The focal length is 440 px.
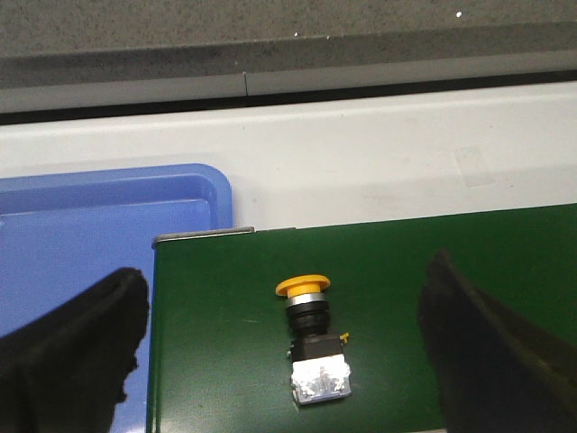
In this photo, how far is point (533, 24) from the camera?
433mm

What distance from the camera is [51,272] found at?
40.2 cm

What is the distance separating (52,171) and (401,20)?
38.1 cm

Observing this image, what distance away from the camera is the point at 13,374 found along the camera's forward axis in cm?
6.3

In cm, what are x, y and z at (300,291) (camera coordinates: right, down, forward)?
(0.8, 6.6, 30.8)

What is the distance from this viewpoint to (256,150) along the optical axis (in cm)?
47.2

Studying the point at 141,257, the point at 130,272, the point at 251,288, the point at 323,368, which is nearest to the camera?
the point at 130,272

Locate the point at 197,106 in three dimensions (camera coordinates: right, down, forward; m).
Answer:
(-0.104, -0.102, 0.502)

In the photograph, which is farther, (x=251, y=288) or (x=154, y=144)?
(x=154, y=144)

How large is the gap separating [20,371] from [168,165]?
37.1 cm

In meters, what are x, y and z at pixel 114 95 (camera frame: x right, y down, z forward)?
(-0.186, -0.108, 0.473)

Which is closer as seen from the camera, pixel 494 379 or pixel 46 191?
pixel 494 379

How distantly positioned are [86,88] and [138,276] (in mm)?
417

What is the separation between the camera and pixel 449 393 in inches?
3.70

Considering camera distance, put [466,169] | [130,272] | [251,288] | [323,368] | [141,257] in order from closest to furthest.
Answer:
[130,272] < [323,368] < [251,288] < [141,257] < [466,169]

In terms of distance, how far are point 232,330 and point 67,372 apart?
0.245 m

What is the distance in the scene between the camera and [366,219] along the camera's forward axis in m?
0.431

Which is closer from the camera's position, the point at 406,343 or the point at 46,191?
the point at 406,343

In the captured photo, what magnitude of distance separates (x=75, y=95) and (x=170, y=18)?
0.432 feet

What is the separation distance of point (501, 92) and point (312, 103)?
21.8 cm

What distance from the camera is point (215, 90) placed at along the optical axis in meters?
0.482

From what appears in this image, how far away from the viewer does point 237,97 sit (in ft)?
1.645

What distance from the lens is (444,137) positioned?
48.2 cm
